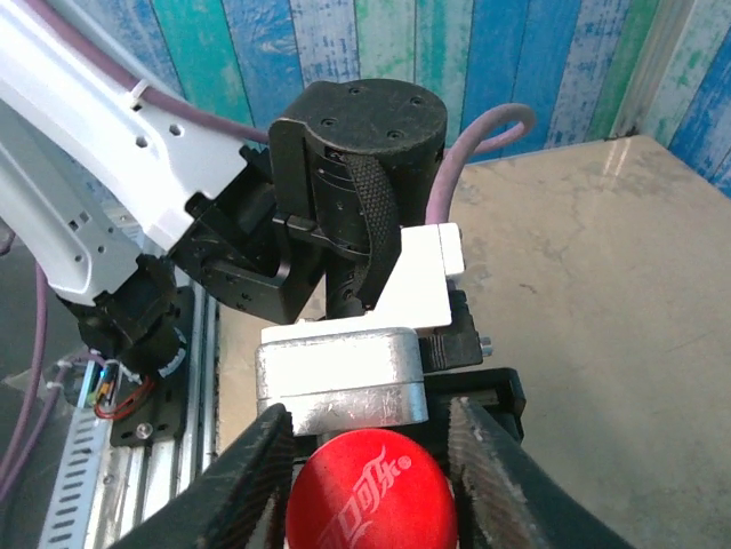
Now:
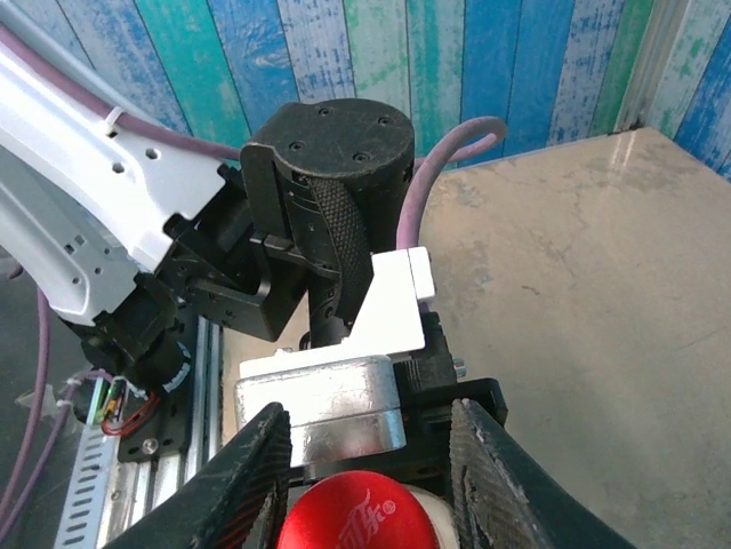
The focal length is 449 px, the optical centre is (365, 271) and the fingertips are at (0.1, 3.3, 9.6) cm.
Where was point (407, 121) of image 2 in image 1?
[439, 102]
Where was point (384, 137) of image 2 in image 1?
[417, 117]
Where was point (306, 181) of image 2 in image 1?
[339, 157]
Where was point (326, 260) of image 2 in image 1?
[351, 241]
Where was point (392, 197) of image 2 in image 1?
[423, 177]
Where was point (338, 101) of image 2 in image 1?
[368, 81]
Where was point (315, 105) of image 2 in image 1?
[345, 84]
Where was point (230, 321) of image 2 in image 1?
[245, 305]
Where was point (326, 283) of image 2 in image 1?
[345, 266]
